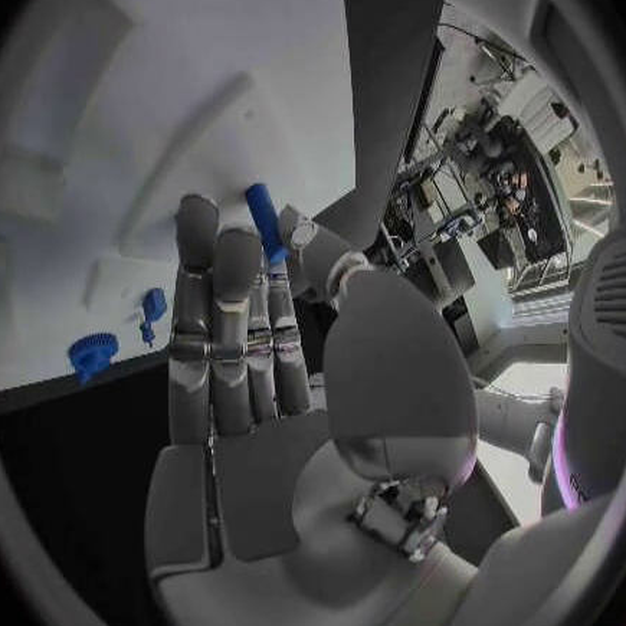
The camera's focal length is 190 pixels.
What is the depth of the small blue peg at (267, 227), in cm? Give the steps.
Real span ≈ 4.5 cm
Edge pixels: (253, 184), (279, 261)
Span in the image = √((279 − 253)² + (261 − 184)²) = 81 px
Depth = focal length × real span / span in the image = 190 × 4.5 / 81 = 10.6 cm
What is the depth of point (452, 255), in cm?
106.0
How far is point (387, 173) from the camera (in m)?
0.217
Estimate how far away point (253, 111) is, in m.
0.076
